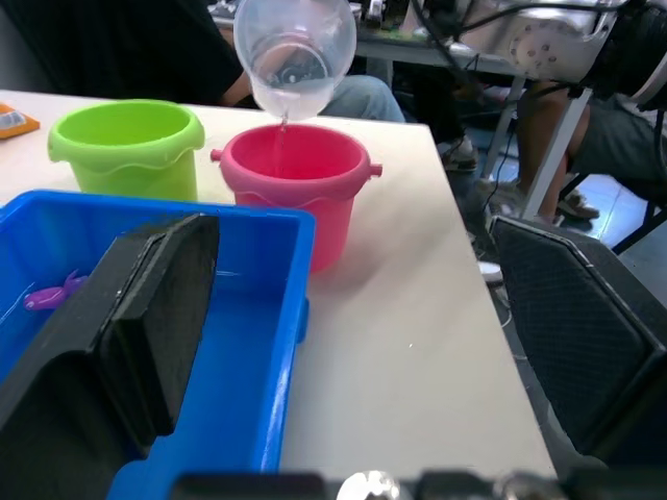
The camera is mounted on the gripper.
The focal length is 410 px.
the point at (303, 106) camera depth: 334mm.
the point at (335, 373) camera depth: 257mm.
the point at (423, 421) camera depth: 236mm.
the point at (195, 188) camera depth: 366mm.
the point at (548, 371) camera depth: 75mm.
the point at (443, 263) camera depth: 362mm.
